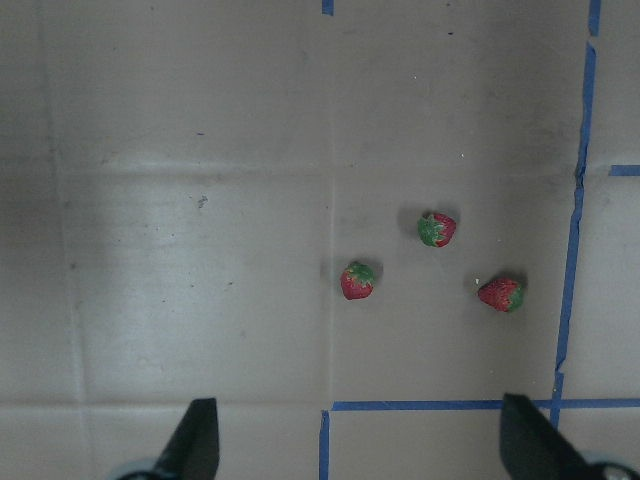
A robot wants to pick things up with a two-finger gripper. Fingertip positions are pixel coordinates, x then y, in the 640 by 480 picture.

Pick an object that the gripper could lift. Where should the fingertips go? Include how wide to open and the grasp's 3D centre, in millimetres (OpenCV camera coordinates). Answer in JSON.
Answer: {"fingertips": [[479, 311], [515, 267]], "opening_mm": 55, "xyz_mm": [165, 51, 446]}

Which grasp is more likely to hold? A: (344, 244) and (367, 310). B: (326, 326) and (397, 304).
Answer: A

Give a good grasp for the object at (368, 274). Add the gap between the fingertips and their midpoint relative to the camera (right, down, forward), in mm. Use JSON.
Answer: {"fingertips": [[330, 286], [382, 269]], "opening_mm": 53, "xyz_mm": [29, 39, 442]}

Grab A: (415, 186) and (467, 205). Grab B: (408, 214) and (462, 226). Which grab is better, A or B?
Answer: B

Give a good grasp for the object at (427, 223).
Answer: [[418, 252], [449, 205]]

